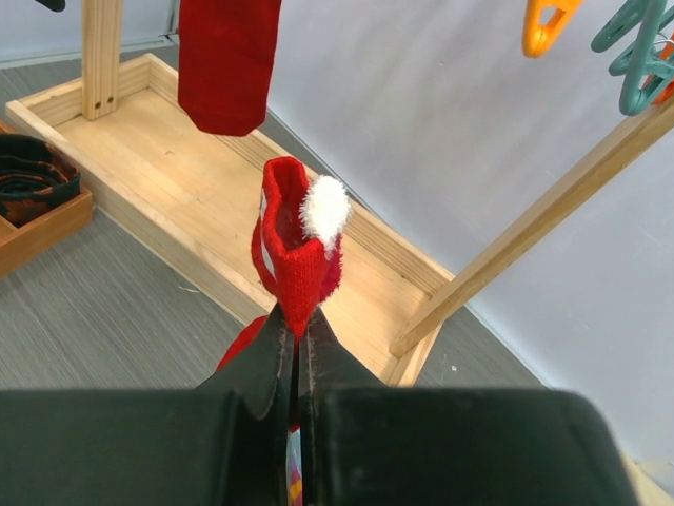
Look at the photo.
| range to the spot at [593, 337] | 62.5 centimeters. |
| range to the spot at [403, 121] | 67.0 centimeters. |
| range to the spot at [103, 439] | 3.1 centimeters. |
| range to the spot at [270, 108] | 81.9 centimeters. |
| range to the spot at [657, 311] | 56.6 centimeters. |
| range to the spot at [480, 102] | 59.5 centimeters. |
